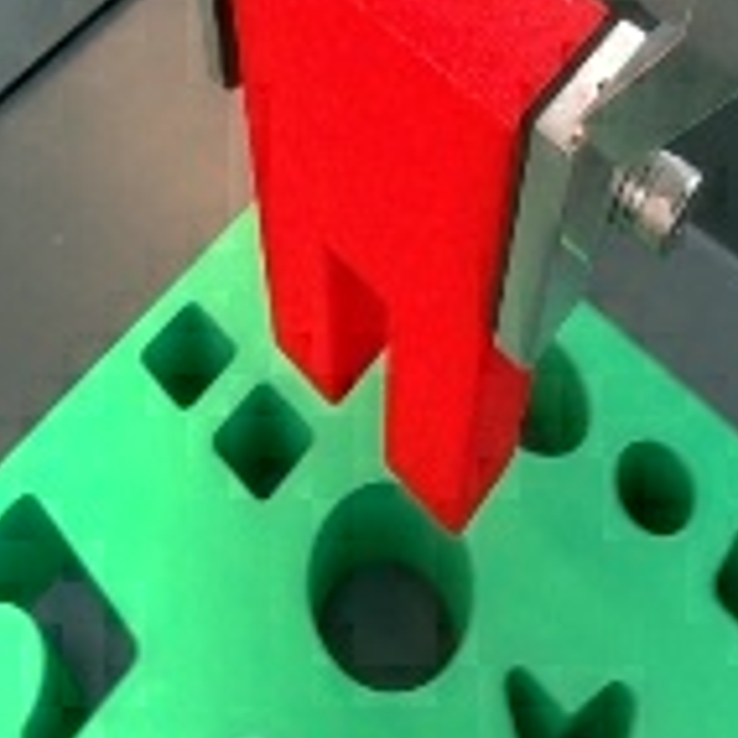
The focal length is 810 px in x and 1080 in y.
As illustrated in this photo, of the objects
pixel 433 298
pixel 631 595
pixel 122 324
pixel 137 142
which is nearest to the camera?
pixel 433 298

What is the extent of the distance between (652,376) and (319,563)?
12.6 centimetres

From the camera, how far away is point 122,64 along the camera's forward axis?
0.42 meters

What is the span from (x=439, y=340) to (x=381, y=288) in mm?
14

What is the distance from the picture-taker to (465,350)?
0.14 metres

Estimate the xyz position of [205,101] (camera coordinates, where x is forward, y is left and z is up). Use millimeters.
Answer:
(411, 84, 103)

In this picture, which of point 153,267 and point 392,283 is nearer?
point 392,283

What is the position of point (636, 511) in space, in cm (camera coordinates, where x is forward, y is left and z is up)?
(30.4, -9.9, -3.9)

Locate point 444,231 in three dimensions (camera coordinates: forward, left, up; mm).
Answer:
(127, -12, 16)

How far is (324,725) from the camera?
23.8cm

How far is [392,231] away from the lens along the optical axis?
0.14 m

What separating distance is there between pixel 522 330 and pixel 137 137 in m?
0.32

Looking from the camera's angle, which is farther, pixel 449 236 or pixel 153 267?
pixel 153 267

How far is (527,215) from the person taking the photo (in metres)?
0.11

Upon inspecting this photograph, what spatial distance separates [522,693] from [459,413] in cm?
12.5

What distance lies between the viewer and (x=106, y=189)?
0.39 metres

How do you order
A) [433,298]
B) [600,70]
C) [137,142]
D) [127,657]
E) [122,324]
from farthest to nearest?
[137,142] > [122,324] > [127,657] > [433,298] > [600,70]

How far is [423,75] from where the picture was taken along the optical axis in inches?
4.48

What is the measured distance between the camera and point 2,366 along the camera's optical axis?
0.34 meters

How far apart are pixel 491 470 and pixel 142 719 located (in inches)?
4.88

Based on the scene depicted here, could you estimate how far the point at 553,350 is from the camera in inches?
11.76

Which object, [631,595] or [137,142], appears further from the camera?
[137,142]

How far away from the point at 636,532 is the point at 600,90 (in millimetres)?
181
